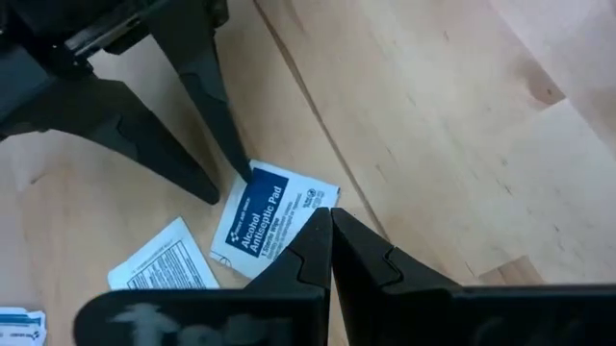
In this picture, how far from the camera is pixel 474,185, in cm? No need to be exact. Around 12 centimetres
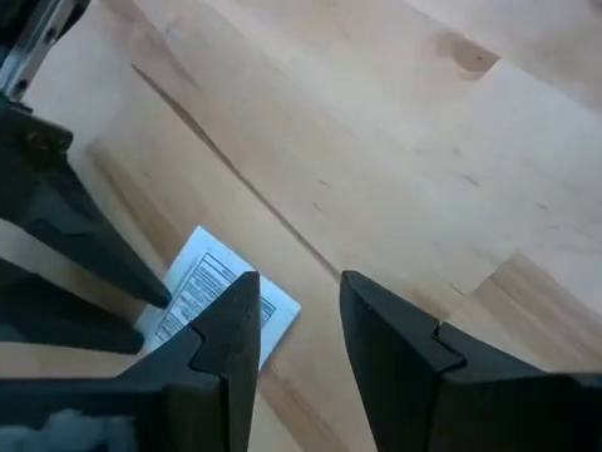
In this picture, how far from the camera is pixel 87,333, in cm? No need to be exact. Around 13 centimetres
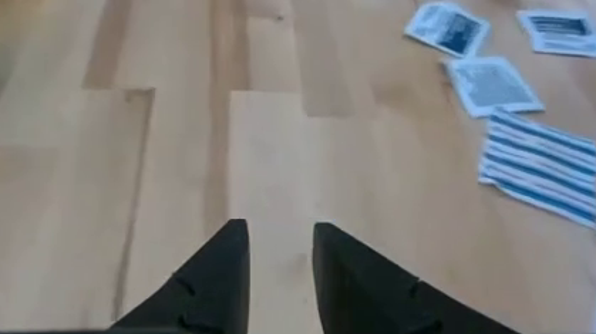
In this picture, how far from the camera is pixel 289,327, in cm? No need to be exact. Around 19 centimetres
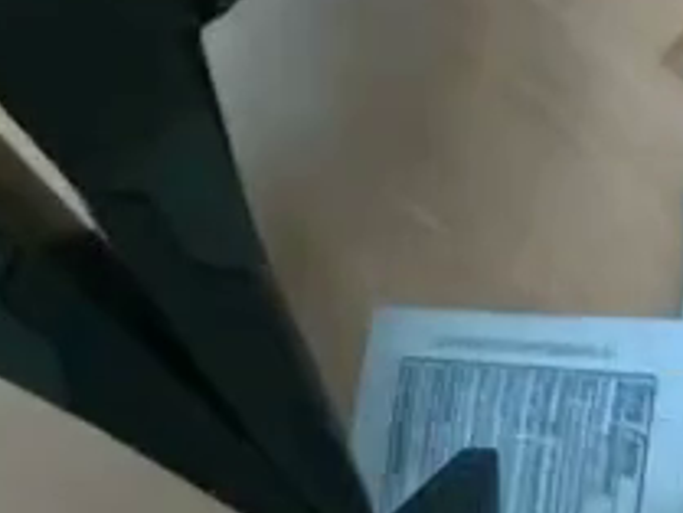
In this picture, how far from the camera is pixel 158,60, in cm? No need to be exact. Around 11 centimetres
